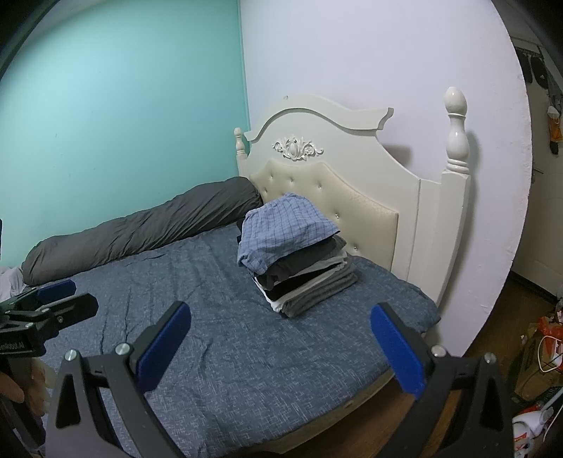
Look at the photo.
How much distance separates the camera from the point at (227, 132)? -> 137cm
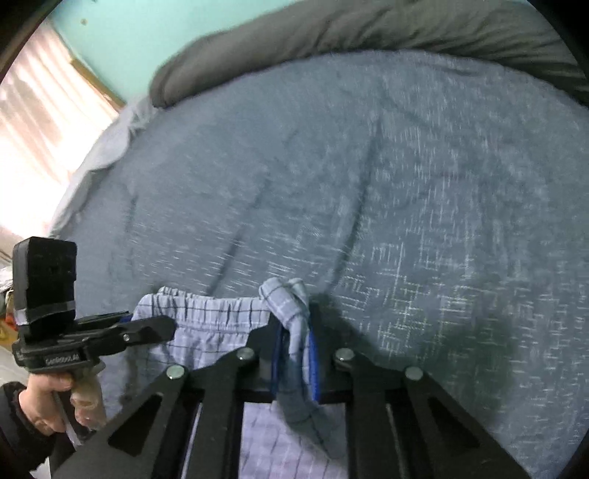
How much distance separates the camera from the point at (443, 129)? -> 18cm
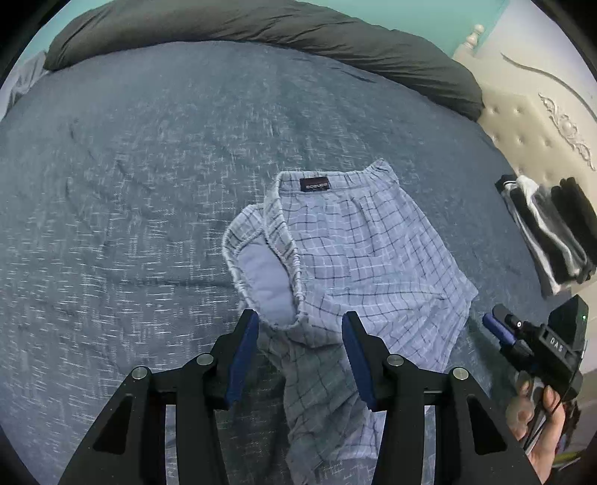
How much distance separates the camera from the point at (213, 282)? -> 16cm
